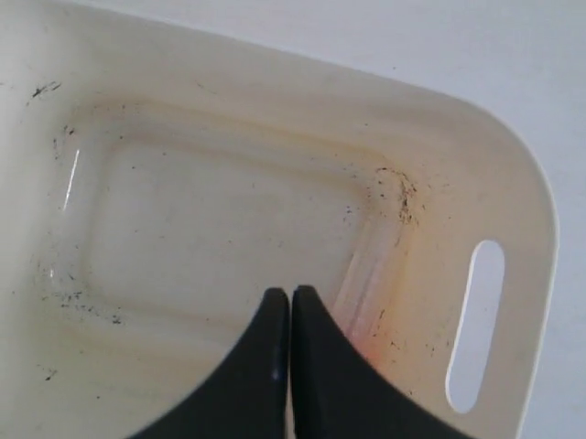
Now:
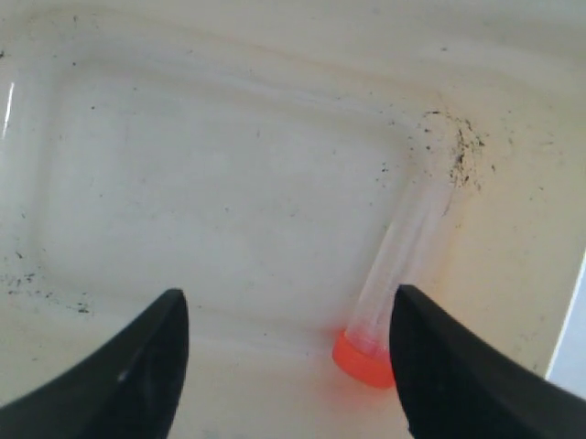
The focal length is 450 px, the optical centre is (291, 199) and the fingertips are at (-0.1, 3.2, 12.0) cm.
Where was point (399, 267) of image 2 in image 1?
[363, 286]
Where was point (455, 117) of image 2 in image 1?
[396, 171]
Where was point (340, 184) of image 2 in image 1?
[315, 222]
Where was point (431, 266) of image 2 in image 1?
[387, 284]
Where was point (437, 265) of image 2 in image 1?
[391, 283]
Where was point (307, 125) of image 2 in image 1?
[290, 179]
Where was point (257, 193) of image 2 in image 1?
[253, 229]
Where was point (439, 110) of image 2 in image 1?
[385, 167]
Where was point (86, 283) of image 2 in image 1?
[120, 300]
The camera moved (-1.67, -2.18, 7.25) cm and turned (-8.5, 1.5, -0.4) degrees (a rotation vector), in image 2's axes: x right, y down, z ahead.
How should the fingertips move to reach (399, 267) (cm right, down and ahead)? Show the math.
Match in image 1: (363, 286)
Lens distortion: small
With the camera's turn undone = (363, 286) rotated by (8.5, -1.5, 0.4) degrees = (349, 218)
Disparity in x = 349 − 399 = -50 px
Pixels from centre = 349 − 291 = 58 px
Depth = (focal length × move right − pixels from centre × move ahead) / disparity = (450 × (-1.67) − 58 × 7.25) / (-50) = (-751.5 − 420.5) / (-50) = -1172 / (-50) = 23.4 cm
Right of the camera = (x − centre x) × depth / focal length = (399 − 291) × 23.4 / 450 = 5.6 cm
Down from the camera = (y − centre y) × depth / focal length = (267 − 199) × 23.4 / 450 = 3.5 cm
Offset = (right, down, depth) − fingertips = (5.6, 3.5, 23.4) − (-0.1, 3.2, 12.0) = (5.7, 0.3, 11.4) cm
Between the fingers? no
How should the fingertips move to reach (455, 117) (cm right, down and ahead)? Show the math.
Match in image 1: (396, 171)
Lens distortion: small
With the camera's turn undone = (396, 171) rotated by (8.5, -1.5, 0.4) degrees = (386, 104)
Disparity in x = 386 − 455 = -69 px
Pixels from centre = 386 − 291 = 95 px
Depth = (focal length × move right − pixels from centre × move ahead) / disparity = (450 × (-1.67) − 95 × 7.25) / (-69) = (-751.5 − 688.75) / (-69) = -1440.25 / (-69) = 20.9 cm
Right of the camera = (x − centre x) × depth / focal length = (455 − 291) × 20.9 / 450 = 7.6 cm
Down from the camera = (y − centre y) × depth / focal length = (117 − 199) × 20.9 / 450 = -3.8 cm
Offset = (right, down, depth) − fingertips = (7.6, -3.8, 20.9) − (-0.1, 3.2, 12.0) = (7.7, -7.0, 8.9) cm
Between the fingers? no
